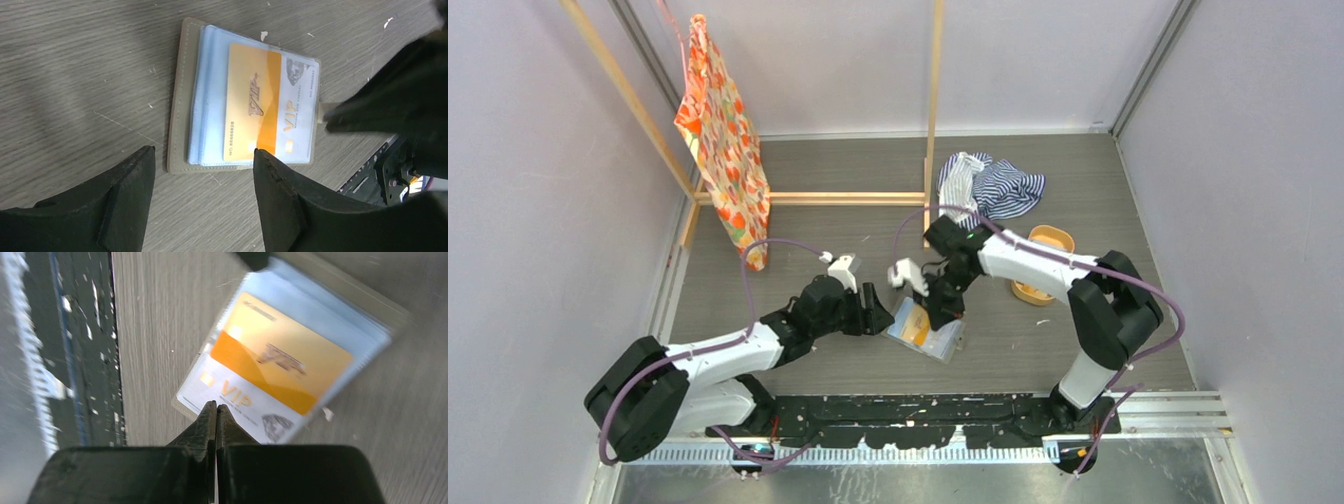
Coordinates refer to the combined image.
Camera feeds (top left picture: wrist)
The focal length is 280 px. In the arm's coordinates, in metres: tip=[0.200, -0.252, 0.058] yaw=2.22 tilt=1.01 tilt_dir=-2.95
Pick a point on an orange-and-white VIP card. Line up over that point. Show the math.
Orange-and-white VIP card: pixel (253, 102)
Going straight down, the gripper lands at: (167, 145)
Offset right in the picture ≈ 0.068 m
Offset up in the picture ≈ 0.031 m
Picture right, in the arm's axes = (cos(yaw), sin(yaw)) = (cos(2.22), sin(2.22)) = (-0.605, 0.797)
Picture up, in the arm's axes = (-sin(yaw), cos(yaw)) = (-0.797, -0.605)
Move = offset right × picture right + offset up × picture up = 0.068 × (-0.605, 0.797) + 0.031 × (-0.797, -0.605) = (-0.066, 0.035) m
Target = tip + move = (0.200, -0.252) + (-0.066, 0.035) = (0.134, -0.217) m
Length of the move = √((-0.066)² + 0.035²) = 0.075 m
Lined up to begin with (within 0.02 m)? 0.075 ≥ 0.02, so no
